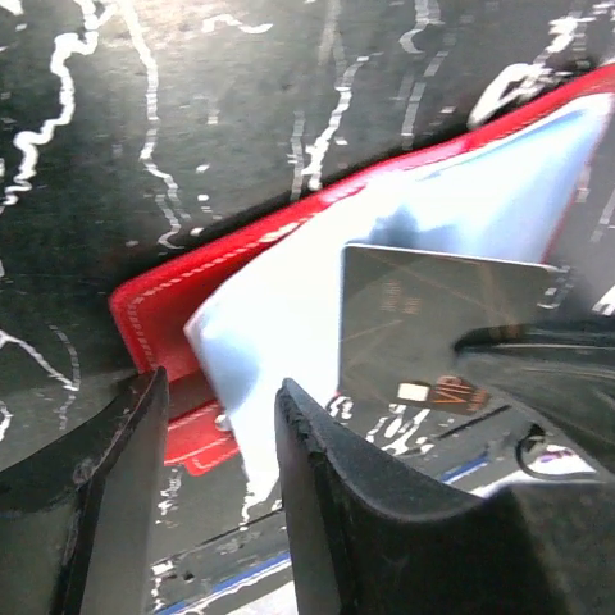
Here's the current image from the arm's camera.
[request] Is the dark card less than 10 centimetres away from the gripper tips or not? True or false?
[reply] True.
